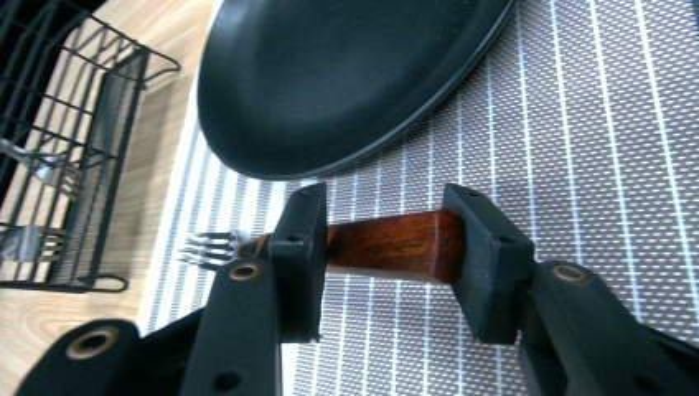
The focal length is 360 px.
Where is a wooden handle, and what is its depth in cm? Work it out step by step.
Position in the image: (406, 246)
Edges: (392, 276), (398, 217)
Span in the image = √((398 - 392)² + (276 - 217)²) = 59 px
True span ≈ 1.5 cm
Distance from the camera = focal length · true span / span in the image = 360 · 1.5 / 59 = 9.2 cm
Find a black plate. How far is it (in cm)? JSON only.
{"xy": [327, 71], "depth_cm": 19.9}
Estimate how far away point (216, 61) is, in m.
0.246
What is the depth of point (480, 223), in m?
0.079
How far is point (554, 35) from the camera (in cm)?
13.9
